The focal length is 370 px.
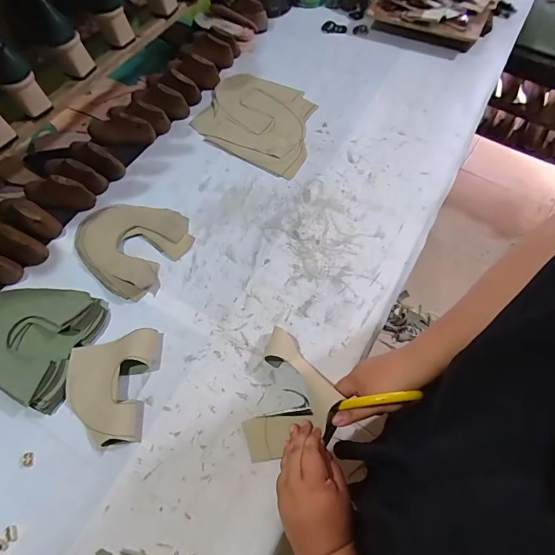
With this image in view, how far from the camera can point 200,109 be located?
804 mm

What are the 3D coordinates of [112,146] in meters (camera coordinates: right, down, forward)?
(-0.341, -0.269, 0.759)

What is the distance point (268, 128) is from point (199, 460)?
24.55 inches

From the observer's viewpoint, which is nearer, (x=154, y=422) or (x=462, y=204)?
(x=154, y=422)

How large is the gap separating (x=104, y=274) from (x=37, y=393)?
198 mm

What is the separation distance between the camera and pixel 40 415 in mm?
523

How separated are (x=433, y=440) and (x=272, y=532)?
27.8 centimetres

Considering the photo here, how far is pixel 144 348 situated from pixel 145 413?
0.095m

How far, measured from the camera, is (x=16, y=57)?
58.8cm

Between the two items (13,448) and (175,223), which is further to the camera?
(175,223)

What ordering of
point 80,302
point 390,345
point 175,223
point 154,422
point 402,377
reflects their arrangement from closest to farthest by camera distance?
point 402,377 → point 154,422 → point 80,302 → point 175,223 → point 390,345

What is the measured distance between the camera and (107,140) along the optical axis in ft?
2.449

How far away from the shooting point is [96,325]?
574 millimetres

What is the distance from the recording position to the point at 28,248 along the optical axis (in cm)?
60.5

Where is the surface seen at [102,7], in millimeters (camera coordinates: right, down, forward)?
(-324, -499, 681)

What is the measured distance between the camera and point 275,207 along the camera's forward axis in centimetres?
67.9

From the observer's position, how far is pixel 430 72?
0.831 metres

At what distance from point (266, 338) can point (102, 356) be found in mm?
247

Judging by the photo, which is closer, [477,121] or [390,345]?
[477,121]

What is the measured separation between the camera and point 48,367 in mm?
534

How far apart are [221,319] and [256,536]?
0.948 feet

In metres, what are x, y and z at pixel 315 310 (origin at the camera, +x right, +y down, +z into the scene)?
(0.060, 0.051, 0.581)

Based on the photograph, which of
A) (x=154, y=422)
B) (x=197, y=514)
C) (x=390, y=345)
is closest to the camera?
(x=197, y=514)
